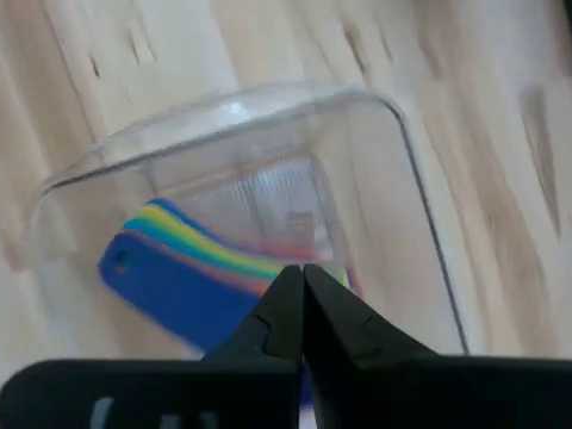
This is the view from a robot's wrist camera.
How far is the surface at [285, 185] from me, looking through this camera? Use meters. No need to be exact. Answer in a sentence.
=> From the viewpoint of this photo, the surface at [285, 185] is 0.25 meters away.
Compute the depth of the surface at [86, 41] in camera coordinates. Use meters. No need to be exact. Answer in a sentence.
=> The estimated depth of the surface at [86, 41] from the camera is 0.23 meters.
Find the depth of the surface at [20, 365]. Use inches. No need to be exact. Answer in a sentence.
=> From the viewpoint of this photo, the surface at [20, 365] is 9 inches away.
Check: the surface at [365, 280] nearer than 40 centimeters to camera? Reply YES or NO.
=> YES.
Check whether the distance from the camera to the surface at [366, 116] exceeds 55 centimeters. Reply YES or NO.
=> NO.
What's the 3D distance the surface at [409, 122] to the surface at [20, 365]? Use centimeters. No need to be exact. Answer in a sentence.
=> The real-world distance between the surface at [409, 122] and the surface at [20, 365] is approximately 29 centimeters.
